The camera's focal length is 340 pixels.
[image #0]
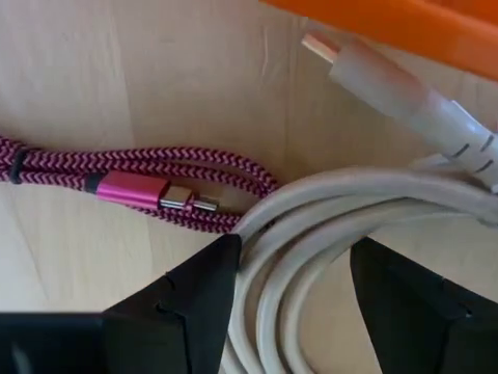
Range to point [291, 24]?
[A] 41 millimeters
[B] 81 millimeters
B

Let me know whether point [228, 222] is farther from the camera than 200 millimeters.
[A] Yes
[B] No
B

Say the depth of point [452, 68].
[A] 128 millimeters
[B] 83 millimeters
B

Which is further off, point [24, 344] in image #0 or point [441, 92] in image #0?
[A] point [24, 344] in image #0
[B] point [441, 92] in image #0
B

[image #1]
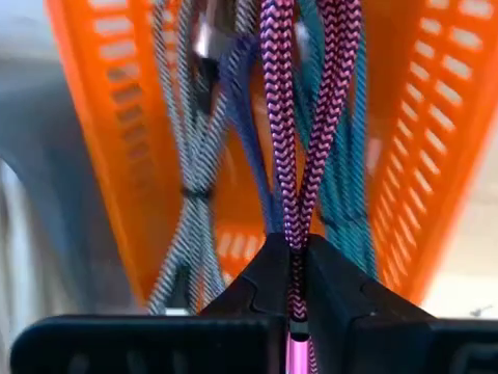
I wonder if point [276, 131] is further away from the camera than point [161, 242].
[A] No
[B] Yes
A

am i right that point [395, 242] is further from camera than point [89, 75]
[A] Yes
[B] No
A

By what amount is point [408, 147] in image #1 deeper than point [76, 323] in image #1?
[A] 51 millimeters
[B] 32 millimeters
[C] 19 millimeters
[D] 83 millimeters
D

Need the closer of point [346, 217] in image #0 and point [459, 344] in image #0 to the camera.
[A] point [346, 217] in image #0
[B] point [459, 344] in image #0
B

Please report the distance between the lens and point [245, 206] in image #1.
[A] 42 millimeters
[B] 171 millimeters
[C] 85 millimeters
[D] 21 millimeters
B

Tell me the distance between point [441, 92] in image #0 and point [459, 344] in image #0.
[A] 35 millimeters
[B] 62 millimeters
B

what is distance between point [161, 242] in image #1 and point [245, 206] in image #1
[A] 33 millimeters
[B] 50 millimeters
B

